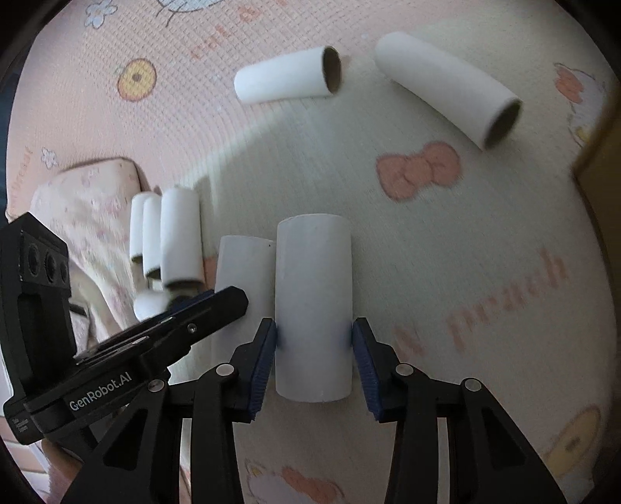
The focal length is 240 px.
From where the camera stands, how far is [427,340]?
112 millimetres

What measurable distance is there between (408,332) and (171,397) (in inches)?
4.59

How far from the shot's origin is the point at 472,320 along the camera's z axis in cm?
10.2

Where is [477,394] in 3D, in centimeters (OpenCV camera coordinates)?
(5.6, 4.4, 5.5)

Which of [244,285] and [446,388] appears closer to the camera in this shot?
[446,388]

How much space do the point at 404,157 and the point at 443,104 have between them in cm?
4.6

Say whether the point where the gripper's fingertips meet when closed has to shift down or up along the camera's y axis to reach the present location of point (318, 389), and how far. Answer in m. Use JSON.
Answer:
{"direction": "down", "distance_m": 0.026}

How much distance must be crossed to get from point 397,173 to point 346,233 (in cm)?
5.5

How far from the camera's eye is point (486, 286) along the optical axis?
0.332 ft

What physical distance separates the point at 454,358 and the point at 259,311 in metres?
0.118

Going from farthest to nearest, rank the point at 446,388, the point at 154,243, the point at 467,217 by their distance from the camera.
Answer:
1. the point at 154,243
2. the point at 467,217
3. the point at 446,388

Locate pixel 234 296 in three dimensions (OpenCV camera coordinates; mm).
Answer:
(-45, 22, 137)

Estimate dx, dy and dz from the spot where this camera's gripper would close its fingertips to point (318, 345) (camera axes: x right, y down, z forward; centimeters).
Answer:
(0.3, 0.4, -2.0)

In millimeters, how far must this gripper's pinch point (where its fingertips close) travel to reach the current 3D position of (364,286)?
38

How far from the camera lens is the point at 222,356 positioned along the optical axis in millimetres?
140

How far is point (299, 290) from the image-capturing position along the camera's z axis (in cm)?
11.6

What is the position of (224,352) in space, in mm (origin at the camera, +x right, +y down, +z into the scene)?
(-56, 61, 140)

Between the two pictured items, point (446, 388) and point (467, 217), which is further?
point (467, 217)

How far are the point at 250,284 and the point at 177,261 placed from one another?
10.4 centimetres

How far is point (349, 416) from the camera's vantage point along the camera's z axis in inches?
4.99

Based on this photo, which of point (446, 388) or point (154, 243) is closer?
point (446, 388)

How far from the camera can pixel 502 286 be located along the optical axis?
0.097 metres

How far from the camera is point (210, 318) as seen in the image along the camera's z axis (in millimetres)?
122

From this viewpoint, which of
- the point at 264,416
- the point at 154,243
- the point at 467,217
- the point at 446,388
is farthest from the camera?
the point at 154,243

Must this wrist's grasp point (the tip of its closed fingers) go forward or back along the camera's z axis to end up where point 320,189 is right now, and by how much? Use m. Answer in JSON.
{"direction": "forward", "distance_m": 0.032}

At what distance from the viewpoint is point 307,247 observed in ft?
0.393

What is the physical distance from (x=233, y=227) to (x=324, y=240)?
107 millimetres
